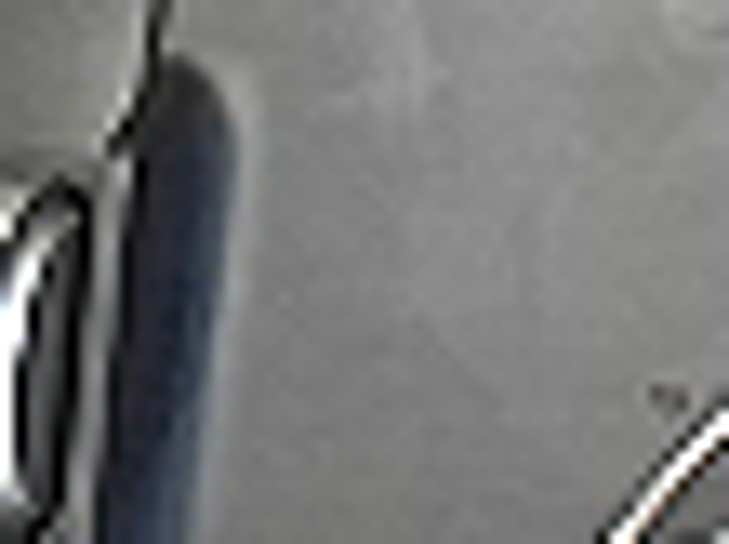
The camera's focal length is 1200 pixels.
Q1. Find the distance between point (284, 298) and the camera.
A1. That's 40.9 centimeters.

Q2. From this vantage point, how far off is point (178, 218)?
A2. Looks like 40.1 centimeters.

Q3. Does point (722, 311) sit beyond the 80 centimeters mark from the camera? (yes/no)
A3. No

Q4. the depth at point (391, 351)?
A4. Somewhere near 40.5 centimeters.

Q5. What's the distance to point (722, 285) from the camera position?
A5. Point (722, 285) sits about 40.4 centimeters away.

